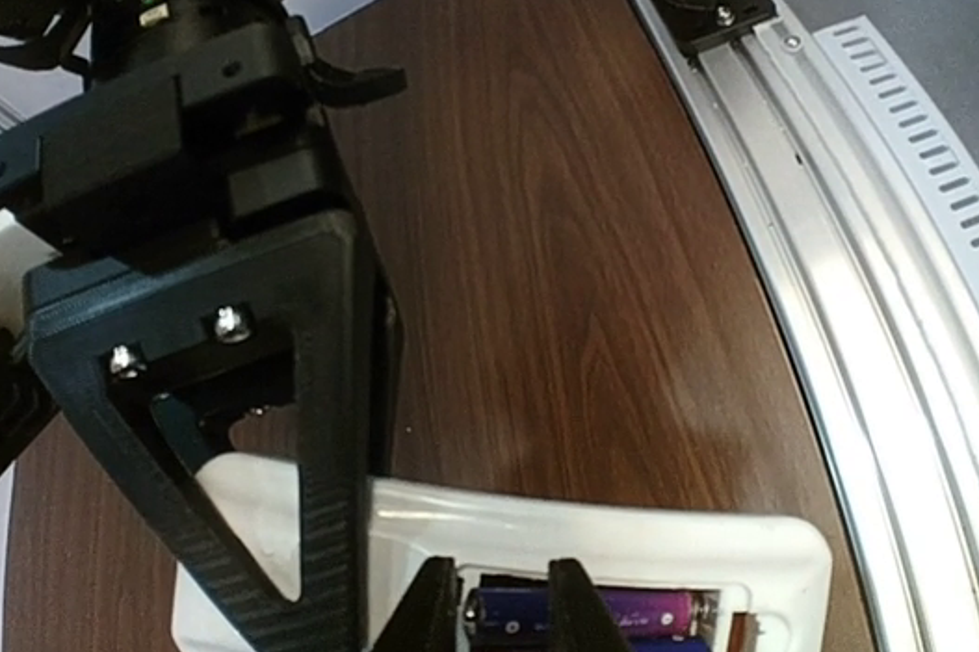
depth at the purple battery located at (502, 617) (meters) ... 0.09
